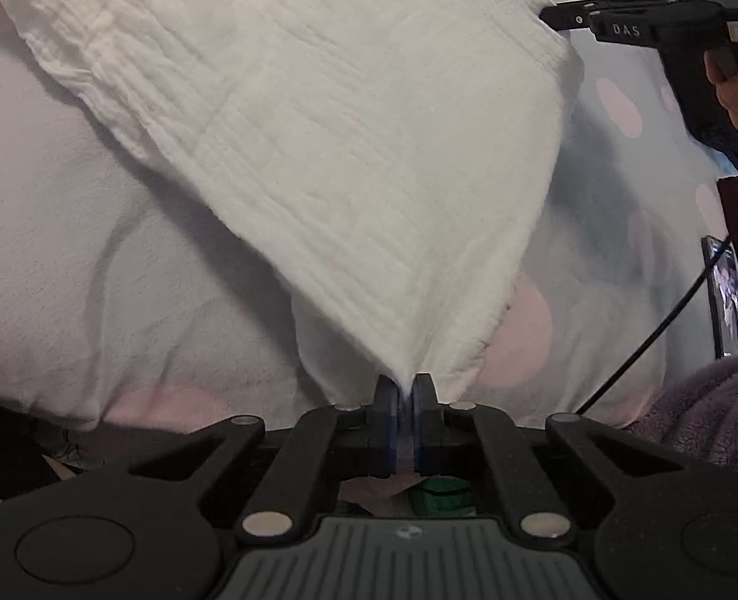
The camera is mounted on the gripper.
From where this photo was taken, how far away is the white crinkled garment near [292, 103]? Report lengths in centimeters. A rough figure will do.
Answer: Somewhere near 19 centimeters.
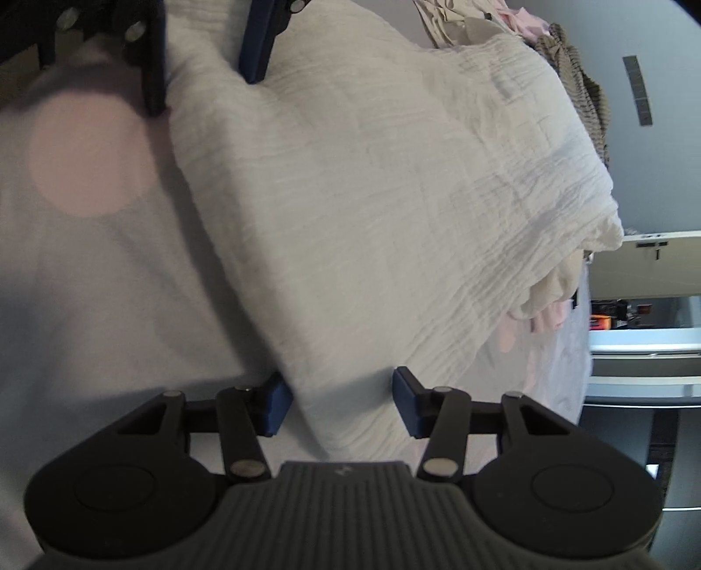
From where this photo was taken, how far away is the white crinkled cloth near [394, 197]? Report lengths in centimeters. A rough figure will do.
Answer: Somewhere near 18 centimeters.
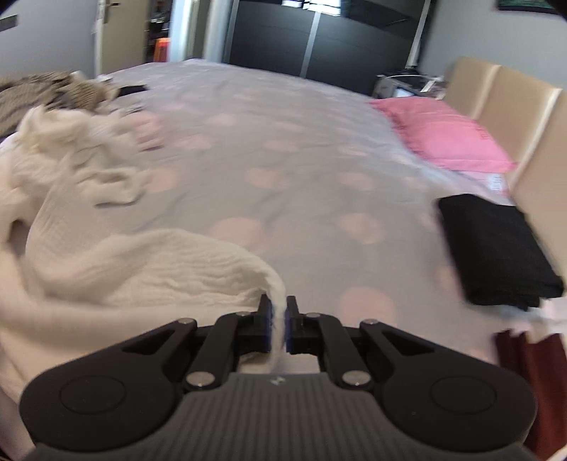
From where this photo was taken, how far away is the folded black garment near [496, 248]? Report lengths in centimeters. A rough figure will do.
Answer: Somewhere near 31 centimeters.
